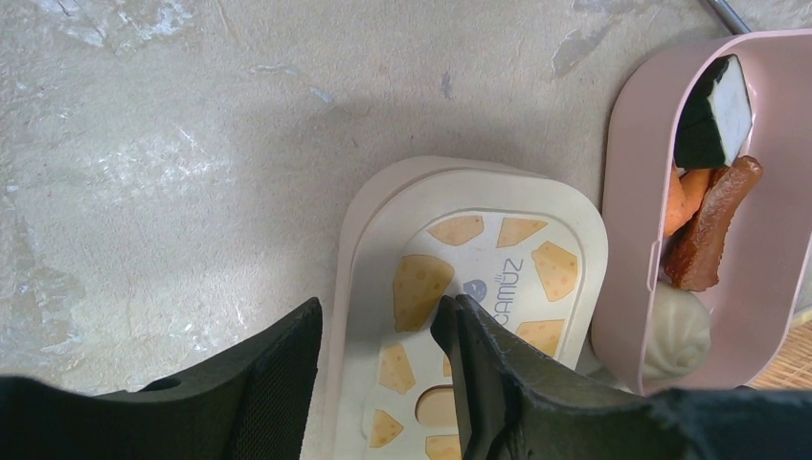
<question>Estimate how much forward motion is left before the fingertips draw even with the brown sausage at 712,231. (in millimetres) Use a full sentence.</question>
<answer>The approach-axis offset between the TCP and the brown sausage at 712,231 is 59 mm.</answer>
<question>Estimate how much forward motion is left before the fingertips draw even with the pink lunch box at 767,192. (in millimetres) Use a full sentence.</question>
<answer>The approach-axis offset between the TCP and the pink lunch box at 767,192 is 81 mm.</answer>
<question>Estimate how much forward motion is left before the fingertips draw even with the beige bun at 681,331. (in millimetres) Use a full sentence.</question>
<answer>The approach-axis offset between the TCP and the beige bun at 681,331 is 21 mm.</answer>
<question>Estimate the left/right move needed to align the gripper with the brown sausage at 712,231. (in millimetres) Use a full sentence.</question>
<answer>Laterally, the brown sausage at 712,231 lies away from the gripper tips by 162 mm right.</answer>
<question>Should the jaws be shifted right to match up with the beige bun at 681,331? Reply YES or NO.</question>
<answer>YES.</answer>
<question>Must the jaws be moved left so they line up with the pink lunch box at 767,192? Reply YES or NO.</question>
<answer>NO.</answer>
